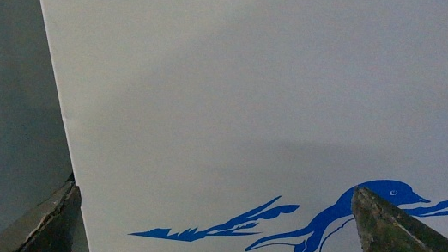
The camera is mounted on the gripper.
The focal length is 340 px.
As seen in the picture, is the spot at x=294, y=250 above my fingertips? No
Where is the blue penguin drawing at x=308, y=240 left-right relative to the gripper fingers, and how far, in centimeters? 7.2 cm to the right
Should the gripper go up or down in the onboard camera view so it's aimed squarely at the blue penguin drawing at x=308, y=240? Down
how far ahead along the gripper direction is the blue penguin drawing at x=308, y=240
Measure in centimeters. Approximately 7.8 cm
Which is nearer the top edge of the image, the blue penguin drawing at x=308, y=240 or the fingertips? The fingertips
